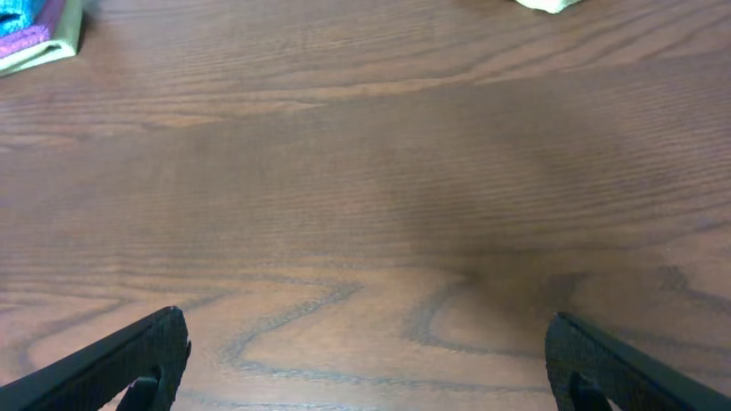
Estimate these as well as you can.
Give the depth of the surface at x=559, y=299 relative to the camera.
Answer: 24.9 cm
Say how far the surface at x=559, y=299 is from the surface at x=374, y=274.
Answer: 12.8 cm
What's the depth to the surface at x=82, y=248?
Answer: 33.9 cm
I want to know how far the surface at x=46, y=155 is from the camera.
Answer: 40.2 cm
